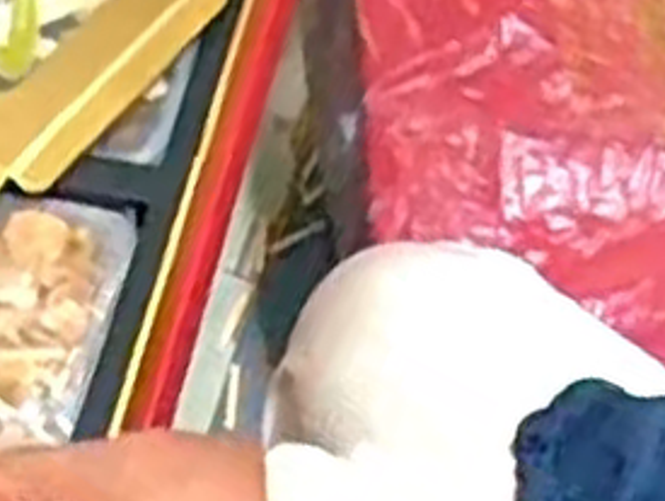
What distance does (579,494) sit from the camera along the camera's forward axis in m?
0.413

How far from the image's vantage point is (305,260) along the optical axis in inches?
45.63

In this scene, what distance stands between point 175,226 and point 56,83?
0.099 m

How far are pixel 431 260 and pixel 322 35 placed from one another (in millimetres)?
356

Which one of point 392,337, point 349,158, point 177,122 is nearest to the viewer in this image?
point 392,337

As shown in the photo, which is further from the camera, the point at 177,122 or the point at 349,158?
the point at 349,158

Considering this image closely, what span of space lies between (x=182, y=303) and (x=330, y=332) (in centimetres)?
5.8

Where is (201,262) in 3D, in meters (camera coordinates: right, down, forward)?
(-0.049, 0.004, 0.586)

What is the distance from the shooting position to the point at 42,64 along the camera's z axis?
2.175ft

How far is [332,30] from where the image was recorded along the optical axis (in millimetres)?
910

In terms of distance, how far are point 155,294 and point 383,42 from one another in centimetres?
35.8

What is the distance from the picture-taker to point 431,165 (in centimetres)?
85.5

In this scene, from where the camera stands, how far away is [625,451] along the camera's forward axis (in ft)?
1.365

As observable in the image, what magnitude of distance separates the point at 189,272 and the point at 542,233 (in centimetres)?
30.4

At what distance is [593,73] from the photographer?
0.896 metres

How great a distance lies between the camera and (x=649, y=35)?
0.930 metres

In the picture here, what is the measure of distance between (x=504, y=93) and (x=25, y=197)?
0.349m

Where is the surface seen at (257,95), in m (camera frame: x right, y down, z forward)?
(-0.029, -0.059, 0.603)

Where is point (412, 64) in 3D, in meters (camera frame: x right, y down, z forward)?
(0.045, -0.106, 0.903)

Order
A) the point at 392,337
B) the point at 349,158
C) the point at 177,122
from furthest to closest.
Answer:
the point at 349,158 → the point at 177,122 → the point at 392,337

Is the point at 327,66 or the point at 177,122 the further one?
the point at 327,66

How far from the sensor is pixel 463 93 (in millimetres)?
891
